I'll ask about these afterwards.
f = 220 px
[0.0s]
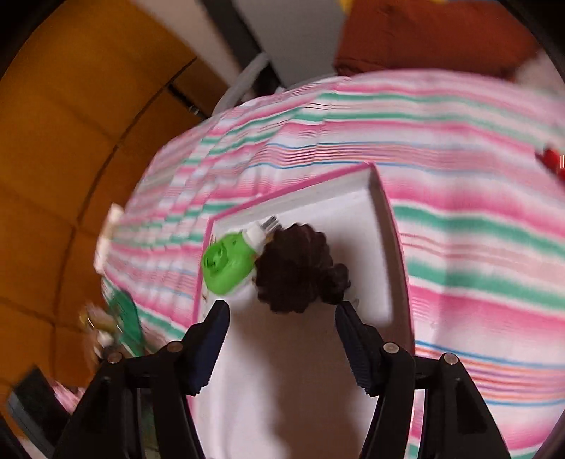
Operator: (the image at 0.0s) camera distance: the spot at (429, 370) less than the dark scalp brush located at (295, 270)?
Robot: Yes
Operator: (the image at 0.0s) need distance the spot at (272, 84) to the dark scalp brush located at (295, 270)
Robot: About 1001mm
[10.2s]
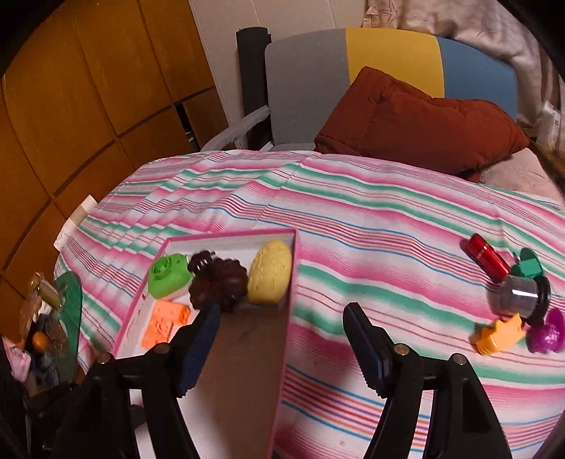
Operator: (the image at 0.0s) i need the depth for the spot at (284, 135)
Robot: About 250mm
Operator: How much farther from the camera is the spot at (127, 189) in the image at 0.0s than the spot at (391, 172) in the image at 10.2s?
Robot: 377mm
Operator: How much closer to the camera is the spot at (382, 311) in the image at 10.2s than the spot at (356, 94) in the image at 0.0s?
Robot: 54mm
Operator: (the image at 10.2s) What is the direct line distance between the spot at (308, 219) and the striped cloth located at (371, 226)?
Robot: About 81mm
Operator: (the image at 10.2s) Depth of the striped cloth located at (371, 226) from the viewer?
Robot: About 249mm
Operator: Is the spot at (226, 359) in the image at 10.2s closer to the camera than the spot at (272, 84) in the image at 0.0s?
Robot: Yes
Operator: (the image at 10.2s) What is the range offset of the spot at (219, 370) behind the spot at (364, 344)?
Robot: About 86mm
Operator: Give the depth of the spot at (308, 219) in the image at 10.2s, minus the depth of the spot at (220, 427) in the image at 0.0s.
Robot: 120mm
